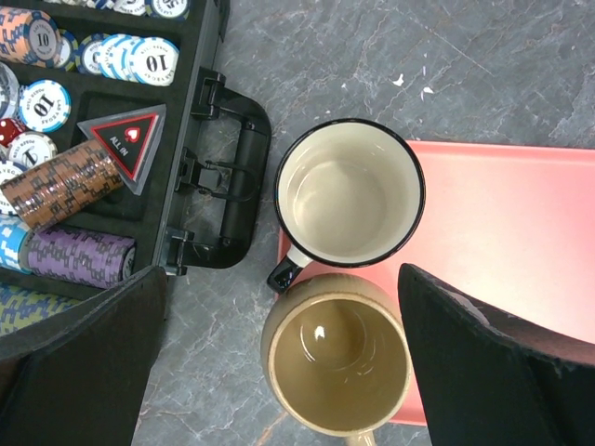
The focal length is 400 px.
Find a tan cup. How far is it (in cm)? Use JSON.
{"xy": [337, 367], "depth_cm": 30.9}
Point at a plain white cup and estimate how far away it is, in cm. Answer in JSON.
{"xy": [349, 190], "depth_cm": 32.2}
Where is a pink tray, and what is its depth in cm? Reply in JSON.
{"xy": [548, 218], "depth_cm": 31.8}
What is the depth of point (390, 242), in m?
0.237
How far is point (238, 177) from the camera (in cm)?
31.8
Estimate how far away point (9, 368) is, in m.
0.064
